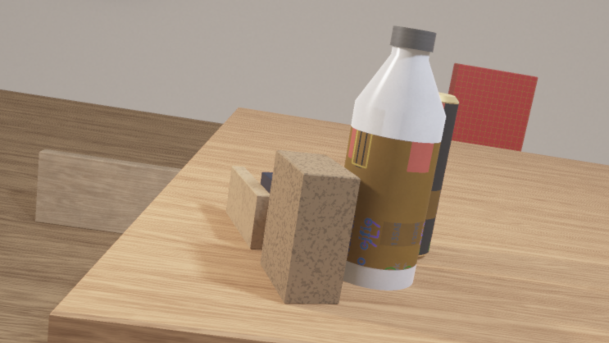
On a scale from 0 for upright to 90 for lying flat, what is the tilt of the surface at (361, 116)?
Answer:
Around 0°
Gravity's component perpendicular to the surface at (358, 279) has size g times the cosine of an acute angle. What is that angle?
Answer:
Around 90°
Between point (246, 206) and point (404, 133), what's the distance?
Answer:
Around 6 inches
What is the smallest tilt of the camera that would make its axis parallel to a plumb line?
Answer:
Around 78°
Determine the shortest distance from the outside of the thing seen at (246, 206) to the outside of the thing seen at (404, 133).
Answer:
Around 2 inches
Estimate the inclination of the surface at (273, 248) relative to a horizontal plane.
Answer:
Around 90°
